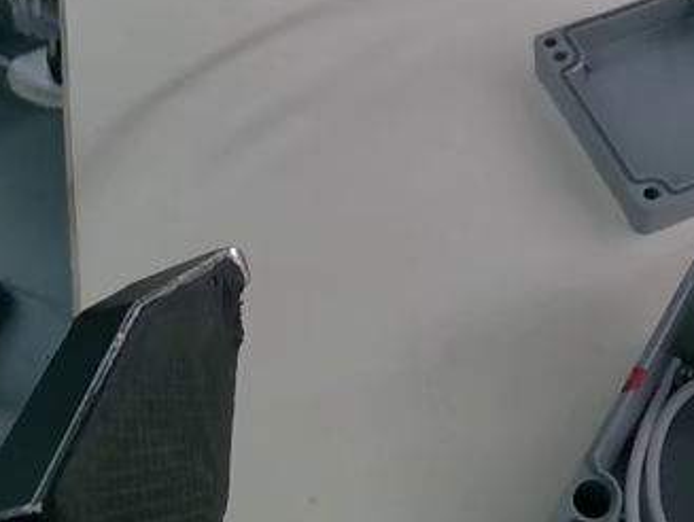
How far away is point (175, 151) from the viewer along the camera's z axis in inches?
10.43

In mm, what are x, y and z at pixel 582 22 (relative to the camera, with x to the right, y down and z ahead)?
(76, -77, 255)

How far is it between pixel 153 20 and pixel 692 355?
211mm

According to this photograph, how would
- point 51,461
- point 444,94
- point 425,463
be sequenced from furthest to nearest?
point 444,94 > point 425,463 > point 51,461

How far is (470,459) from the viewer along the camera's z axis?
0.20m

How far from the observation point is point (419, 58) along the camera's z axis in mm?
271

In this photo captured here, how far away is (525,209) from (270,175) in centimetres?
7.7

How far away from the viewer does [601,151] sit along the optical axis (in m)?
0.23

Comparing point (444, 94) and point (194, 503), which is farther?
point (444, 94)

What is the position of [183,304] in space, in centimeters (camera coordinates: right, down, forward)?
(-1.7, 0.4, 9.0)

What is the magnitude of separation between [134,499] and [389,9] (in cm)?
23.8

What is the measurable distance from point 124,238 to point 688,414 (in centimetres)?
16.1

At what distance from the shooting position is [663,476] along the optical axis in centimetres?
18.1

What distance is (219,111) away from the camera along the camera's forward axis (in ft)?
0.89

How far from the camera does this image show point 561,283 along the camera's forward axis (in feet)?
0.72

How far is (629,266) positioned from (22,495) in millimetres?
186

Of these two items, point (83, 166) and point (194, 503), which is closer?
point (194, 503)

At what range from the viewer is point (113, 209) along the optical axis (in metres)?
0.26

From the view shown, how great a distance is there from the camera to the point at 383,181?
9.77 inches

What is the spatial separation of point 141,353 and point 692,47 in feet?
0.76

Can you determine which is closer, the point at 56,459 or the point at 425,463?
the point at 56,459

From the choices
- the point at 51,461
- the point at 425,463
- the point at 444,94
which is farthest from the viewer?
the point at 444,94

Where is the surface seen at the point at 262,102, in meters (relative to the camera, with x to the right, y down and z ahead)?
(-0.027, -0.051, 0.270)
